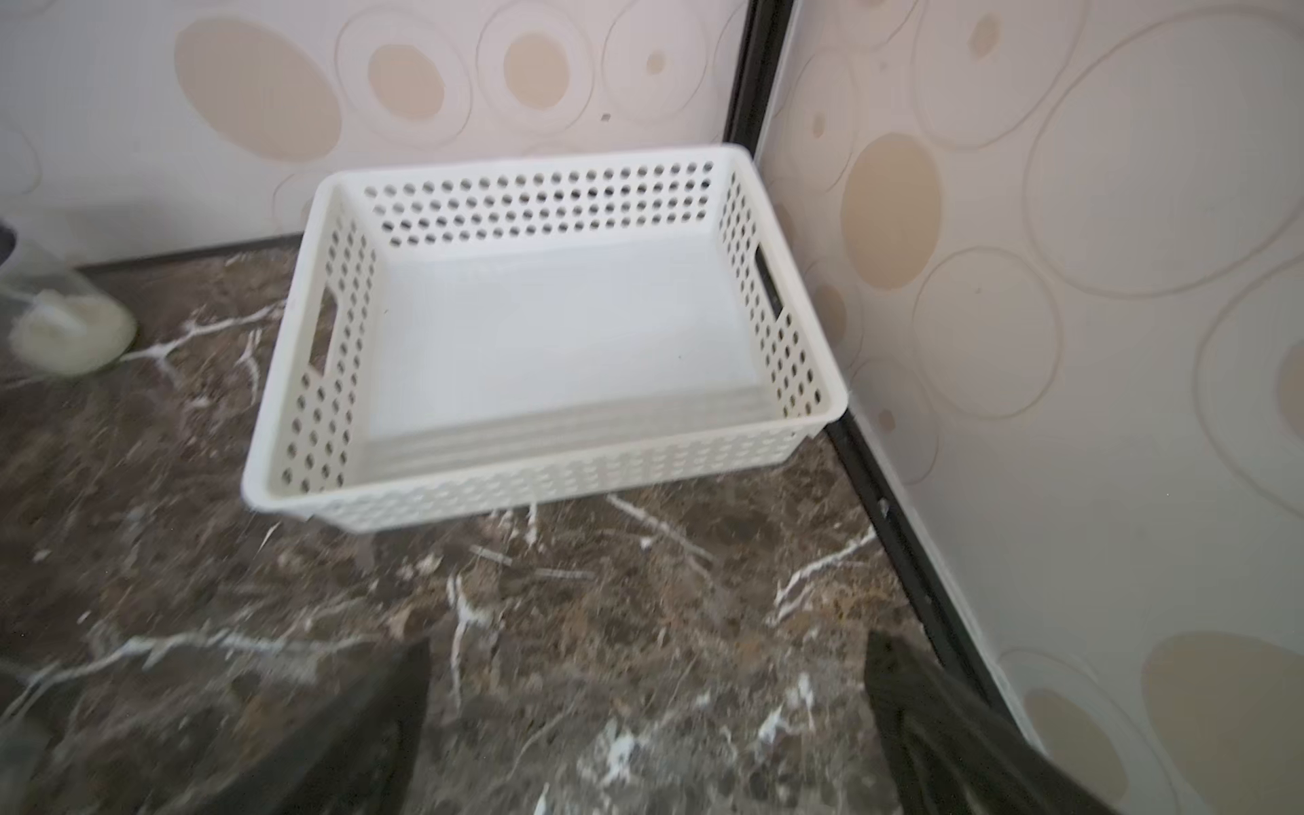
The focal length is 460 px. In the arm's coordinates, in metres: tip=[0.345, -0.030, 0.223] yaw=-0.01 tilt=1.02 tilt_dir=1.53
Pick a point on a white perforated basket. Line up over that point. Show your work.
White perforated basket: at (545, 335)
Spot straight below the gripper: (632, 694)
Gap right in the image ≈ -0.080 m
Gap up in the image ≈ 0.242 m
Image right, in the arm's axes = (cos(yaw), sin(yaw)) = (cos(-0.01), sin(-0.01)) = (1.000, -0.010)
Image up, in the arm's axes = (-sin(yaw), cos(yaw)) = (0.010, 1.000)
Move = gap right * image right + gap up * image up = -0.080 * (1.000, -0.010) + 0.242 * (0.010, 1.000) = (-0.078, 0.243) m
New position = tip + move = (0.345, -0.030) + (-0.078, 0.243) = (0.267, 0.213) m
Distance to move = sqrt((-0.078)^2 + 0.243^2) = 0.255 m
Lined up before moving (within 0.02 m)? 0.255 >= 0.02, so no
